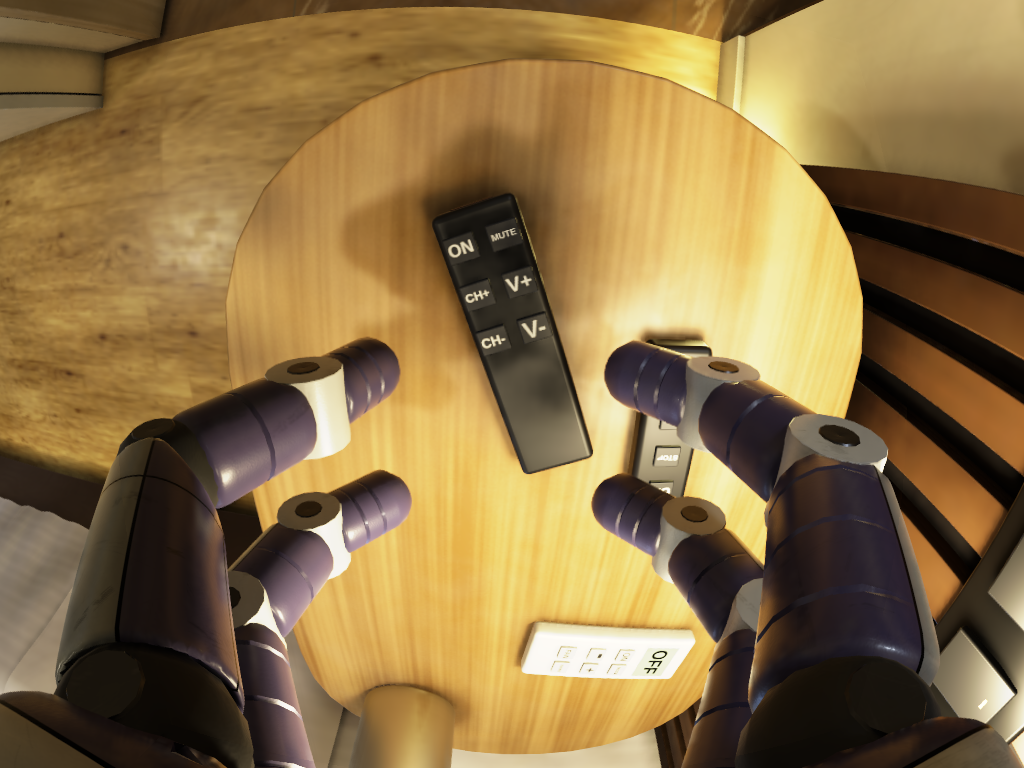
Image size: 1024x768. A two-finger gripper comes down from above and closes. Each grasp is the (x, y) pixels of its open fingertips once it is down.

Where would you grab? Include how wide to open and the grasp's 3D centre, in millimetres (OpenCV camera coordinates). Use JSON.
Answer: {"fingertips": [[461, 358], [579, 323]], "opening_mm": 64, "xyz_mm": [4, -22, 260]}

